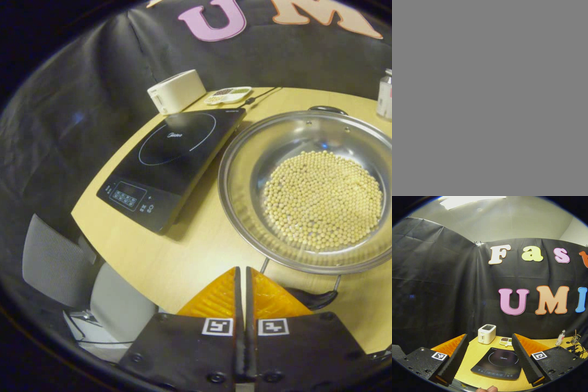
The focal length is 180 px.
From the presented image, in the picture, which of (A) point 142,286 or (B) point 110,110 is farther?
(B) point 110,110

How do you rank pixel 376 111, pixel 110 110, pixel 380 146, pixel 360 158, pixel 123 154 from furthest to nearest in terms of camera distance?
pixel 110 110 > pixel 123 154 > pixel 376 111 > pixel 360 158 > pixel 380 146

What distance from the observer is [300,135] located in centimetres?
24.3

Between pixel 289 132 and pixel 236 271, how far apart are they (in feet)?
0.841

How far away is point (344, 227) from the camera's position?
16.3 cm

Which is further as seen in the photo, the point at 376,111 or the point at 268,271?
the point at 376,111

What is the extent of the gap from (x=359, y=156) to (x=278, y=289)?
283mm

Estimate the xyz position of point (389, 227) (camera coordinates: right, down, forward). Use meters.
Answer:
(0.228, 0.044, 0.109)

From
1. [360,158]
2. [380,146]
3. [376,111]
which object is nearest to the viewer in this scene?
[380,146]

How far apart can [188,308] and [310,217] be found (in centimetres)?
20.0

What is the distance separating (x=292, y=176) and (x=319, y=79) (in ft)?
1.605

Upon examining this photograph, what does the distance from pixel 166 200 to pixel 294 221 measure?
181 mm

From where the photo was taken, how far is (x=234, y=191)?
217mm

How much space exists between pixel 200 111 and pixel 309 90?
405 mm

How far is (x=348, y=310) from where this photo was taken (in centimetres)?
10.2

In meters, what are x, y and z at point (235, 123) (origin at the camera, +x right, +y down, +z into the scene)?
(0.071, -0.167, 0.316)

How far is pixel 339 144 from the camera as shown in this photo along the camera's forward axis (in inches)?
8.47

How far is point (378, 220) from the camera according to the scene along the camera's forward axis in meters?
0.136

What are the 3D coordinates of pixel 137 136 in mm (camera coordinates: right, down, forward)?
(-229, -246, 599)

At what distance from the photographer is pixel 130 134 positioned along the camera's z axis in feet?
2.616

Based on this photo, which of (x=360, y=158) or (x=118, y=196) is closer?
(x=360, y=158)

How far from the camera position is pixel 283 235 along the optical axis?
196 millimetres

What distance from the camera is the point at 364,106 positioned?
10.49 inches
